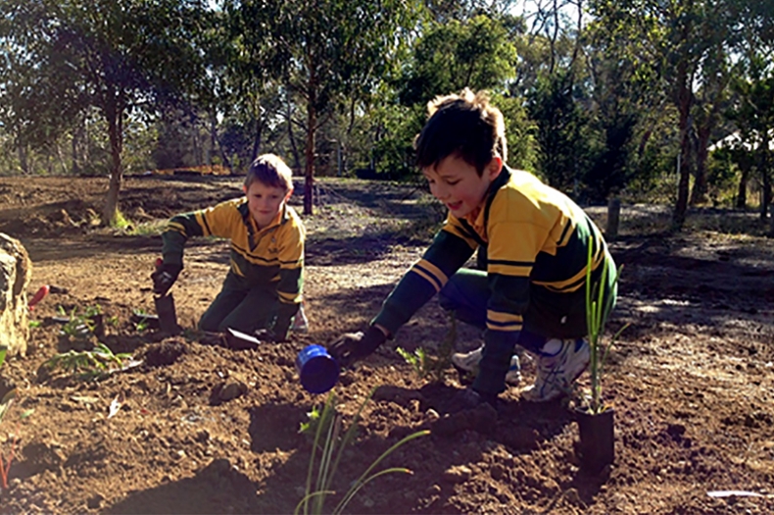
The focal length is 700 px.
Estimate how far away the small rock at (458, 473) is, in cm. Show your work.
Opposite edges: (441, 475), (472, 474)
True size ≈ 10.7 cm
Size in the image = sqrt((472 - 441)^2 + (475 - 474)^2) = 31 px
Depth = focal length * true size / size in the image = 700 * 10.7 / 31 = 241.6 cm
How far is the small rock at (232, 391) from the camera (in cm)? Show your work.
Opposite edges: (217, 398), (246, 384)
True size ≈ 14.5 cm
Size in the image = sqrt((246 - 217)^2 + (398 - 384)^2) = 32 px
Depth = focal length * true size / size in the image = 700 * 14.5 / 32 = 317.2 cm
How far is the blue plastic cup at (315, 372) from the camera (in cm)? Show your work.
Opposite edges: (317, 344), (317, 394)
True size ≈ 18.5 cm
Size in the image = 394 - 344 = 50 px
Depth = focal length * true size / size in the image = 700 * 18.5 / 50 = 259.0 cm
